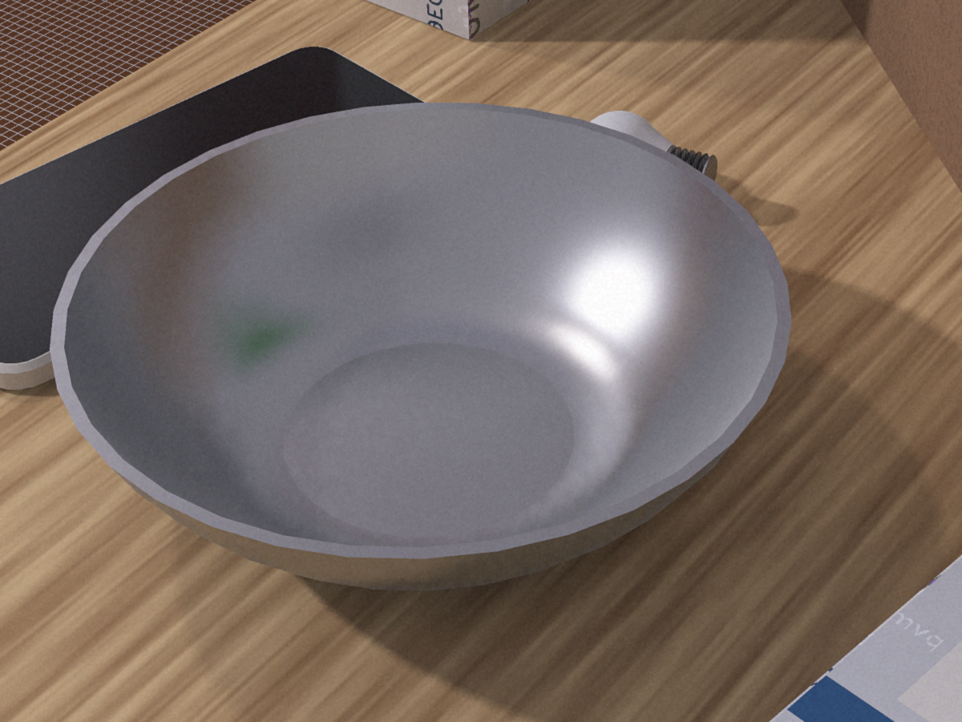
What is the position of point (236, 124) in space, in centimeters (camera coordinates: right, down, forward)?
(-6.9, -6.7, 52.9)

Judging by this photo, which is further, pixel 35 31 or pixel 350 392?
pixel 35 31

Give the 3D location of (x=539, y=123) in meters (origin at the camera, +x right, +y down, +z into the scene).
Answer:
(0.015, -0.059, 0.461)

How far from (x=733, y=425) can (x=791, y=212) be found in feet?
0.481

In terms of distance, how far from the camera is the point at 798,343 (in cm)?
46.0

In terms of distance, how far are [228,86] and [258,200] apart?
0.098 m

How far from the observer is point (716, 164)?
1.634 feet

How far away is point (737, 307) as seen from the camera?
0.418m

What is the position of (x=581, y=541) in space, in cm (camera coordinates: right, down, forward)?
(1.9, 3.4, 35.5)

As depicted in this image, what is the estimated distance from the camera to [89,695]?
1.240 ft

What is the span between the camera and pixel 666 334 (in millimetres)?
436

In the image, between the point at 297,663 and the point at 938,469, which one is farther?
the point at 938,469

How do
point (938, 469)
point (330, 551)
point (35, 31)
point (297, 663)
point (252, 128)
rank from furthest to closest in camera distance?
point (35, 31), point (252, 128), point (938, 469), point (297, 663), point (330, 551)

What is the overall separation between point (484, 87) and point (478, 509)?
0.185 metres

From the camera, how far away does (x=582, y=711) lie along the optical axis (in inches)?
14.64

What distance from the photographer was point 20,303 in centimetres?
46.6

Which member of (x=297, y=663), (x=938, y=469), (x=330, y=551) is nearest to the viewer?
(x=330, y=551)

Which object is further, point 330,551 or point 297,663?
point 297,663

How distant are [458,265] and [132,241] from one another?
82mm

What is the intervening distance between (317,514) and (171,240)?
0.260 ft

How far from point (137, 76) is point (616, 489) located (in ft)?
0.778

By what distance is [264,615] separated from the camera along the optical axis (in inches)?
15.51

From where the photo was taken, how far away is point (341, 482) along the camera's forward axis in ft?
1.375
